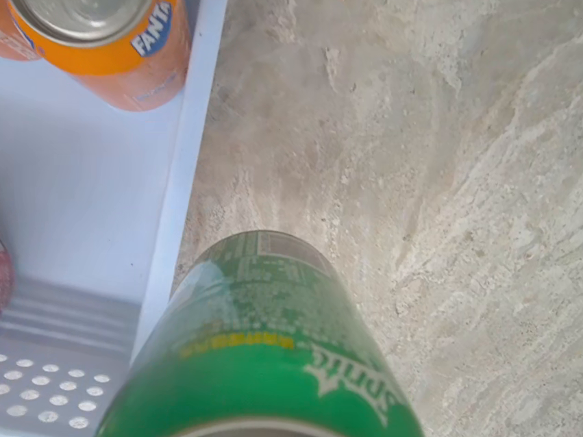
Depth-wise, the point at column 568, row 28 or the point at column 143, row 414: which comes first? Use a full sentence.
Depth-wise, of the point at column 568, row 28 and the point at column 143, row 414, the nearer is the point at column 143, row 414.
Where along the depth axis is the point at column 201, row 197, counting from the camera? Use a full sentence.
In this image, the depth of the point at column 201, row 197 is roughly 28.3 cm.
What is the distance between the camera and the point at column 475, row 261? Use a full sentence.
The point at column 475, row 261 has a depth from the camera of 31.6 cm.
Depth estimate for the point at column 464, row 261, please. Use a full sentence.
The depth of the point at column 464, row 261 is 31.5 cm.
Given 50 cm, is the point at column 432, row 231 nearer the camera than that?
yes
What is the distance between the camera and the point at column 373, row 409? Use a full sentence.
The point at column 373, row 409 is at a depth of 7.3 cm.
